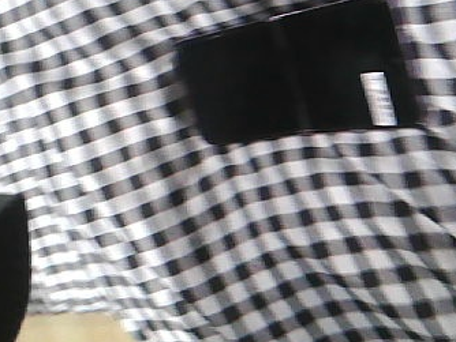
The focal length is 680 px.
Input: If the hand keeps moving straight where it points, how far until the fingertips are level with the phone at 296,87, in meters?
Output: Around 0.269 meters
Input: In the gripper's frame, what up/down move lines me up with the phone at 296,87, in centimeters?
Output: 8.1 centimeters down
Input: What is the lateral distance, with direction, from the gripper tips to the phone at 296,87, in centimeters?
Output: 1.7 centimeters right
